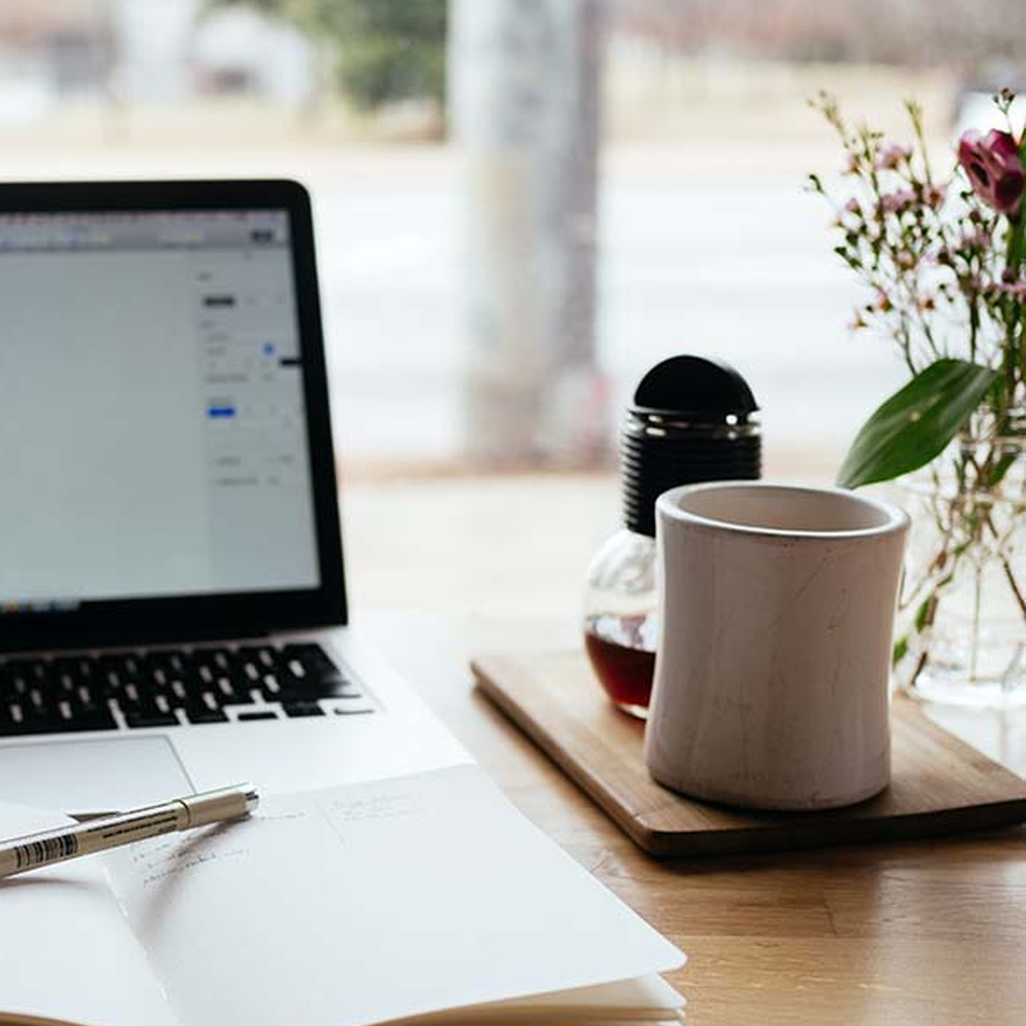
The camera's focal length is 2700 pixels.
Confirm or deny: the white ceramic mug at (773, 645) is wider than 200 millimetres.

no

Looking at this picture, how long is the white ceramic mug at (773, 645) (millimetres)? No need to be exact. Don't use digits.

one hundred one millimetres

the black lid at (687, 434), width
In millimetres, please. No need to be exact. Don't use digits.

fifty-one millimetres

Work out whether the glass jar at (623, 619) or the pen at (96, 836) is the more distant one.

the glass jar

